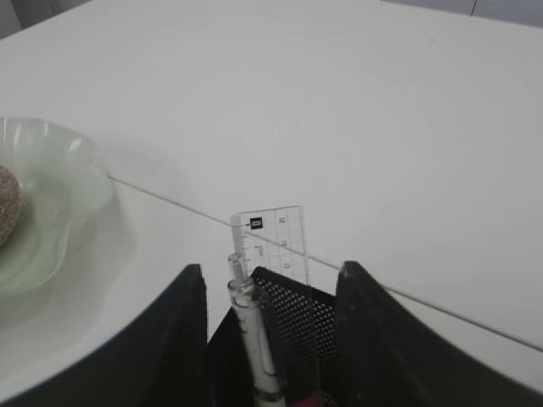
Depth difference? the point at [280, 288] vs. the point at [352, 331]. Answer: The difference in camera distance, the point at [280, 288] minus the point at [352, 331], is 7.5 centimeters.
